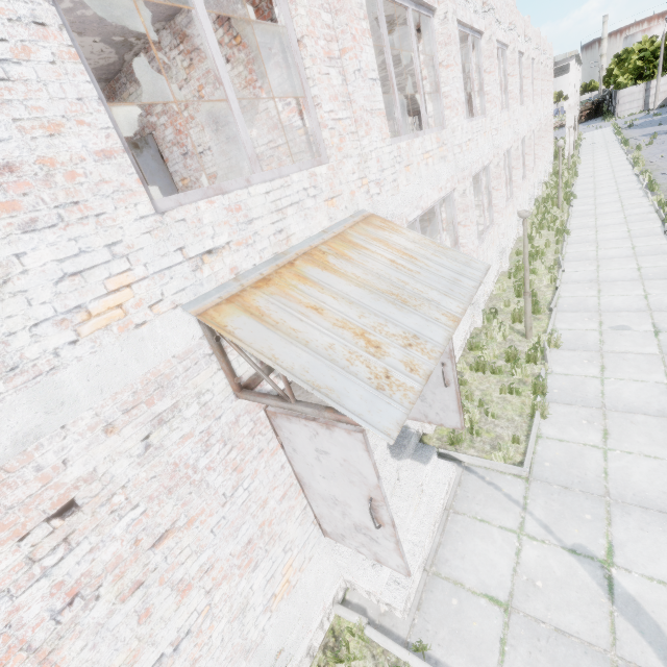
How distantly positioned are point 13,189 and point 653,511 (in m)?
7.58

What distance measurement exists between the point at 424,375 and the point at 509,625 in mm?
3743

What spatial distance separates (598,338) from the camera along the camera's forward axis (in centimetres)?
811

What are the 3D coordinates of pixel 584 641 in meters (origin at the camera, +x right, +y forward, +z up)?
(2.80, 3.73, -3.44)

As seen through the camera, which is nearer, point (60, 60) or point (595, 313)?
point (60, 60)

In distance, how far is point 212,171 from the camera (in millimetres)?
6066

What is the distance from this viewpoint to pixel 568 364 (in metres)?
7.62

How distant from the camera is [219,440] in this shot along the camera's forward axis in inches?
119

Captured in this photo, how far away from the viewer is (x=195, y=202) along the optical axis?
2.77 meters

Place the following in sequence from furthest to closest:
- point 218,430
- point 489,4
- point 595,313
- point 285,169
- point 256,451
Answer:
point 489,4, point 595,313, point 285,169, point 256,451, point 218,430

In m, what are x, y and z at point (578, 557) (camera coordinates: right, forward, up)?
(3.25, 4.41, -2.96)

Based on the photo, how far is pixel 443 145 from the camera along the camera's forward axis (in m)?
7.46

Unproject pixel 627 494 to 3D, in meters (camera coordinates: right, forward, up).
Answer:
(4.33, 4.91, -2.37)

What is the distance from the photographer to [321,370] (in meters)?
2.47

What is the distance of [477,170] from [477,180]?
2089cm

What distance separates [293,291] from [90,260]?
153 centimetres

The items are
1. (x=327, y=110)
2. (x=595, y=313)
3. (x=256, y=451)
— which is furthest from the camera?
(x=595, y=313)

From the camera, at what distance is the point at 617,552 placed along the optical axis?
434cm

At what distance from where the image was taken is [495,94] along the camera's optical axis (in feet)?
34.7

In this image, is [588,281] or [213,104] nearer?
[213,104]

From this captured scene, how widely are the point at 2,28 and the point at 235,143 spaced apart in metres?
3.94

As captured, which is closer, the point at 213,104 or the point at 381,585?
the point at 381,585

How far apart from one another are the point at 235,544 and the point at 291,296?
2.44m
